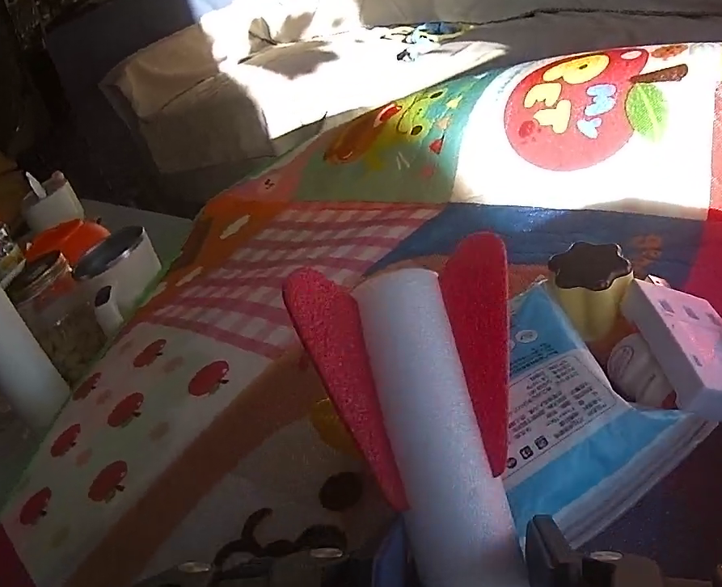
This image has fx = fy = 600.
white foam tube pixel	[456, 478]
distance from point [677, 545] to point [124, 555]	246 millimetres
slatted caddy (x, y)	Not visible
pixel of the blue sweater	Can't see any blue sweater
